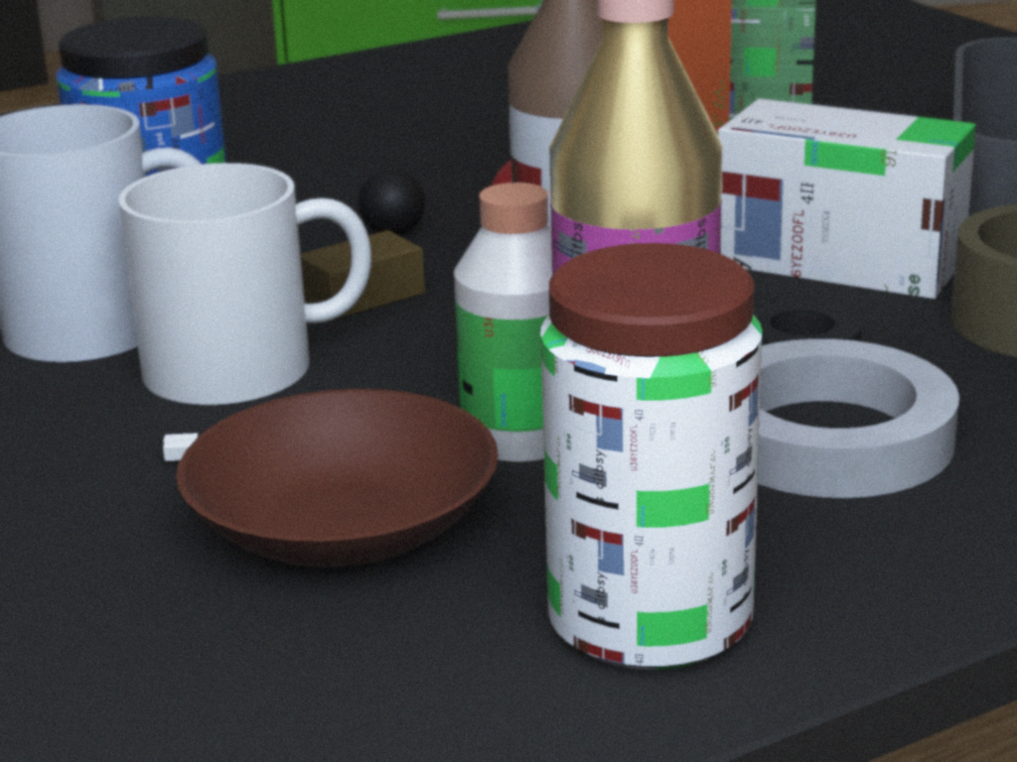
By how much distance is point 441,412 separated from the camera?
811 millimetres

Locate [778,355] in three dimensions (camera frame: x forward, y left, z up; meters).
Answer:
(0.866, -0.128, 0.012)

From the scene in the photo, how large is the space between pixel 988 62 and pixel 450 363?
0.50 metres

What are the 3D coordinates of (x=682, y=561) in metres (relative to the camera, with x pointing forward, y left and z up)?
(0.653, -0.062, -0.064)

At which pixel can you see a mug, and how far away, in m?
(69, 229), 0.914 m

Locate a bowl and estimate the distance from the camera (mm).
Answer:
(338, 474), 814 mm

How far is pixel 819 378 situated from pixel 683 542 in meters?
0.24

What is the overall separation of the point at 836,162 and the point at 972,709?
1.221 ft

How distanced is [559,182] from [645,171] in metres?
0.04

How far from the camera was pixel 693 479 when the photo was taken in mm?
640

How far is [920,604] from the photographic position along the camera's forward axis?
0.71 metres

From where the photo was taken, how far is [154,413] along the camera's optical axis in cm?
88.7

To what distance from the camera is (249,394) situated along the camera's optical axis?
35.24 inches

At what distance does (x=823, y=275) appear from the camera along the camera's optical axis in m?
1.00

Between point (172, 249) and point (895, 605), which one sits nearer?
point (895, 605)

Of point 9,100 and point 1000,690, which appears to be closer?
point 1000,690

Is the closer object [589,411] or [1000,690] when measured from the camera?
[589,411]

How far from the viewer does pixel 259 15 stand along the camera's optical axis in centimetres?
372.0

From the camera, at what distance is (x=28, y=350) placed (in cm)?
94.7
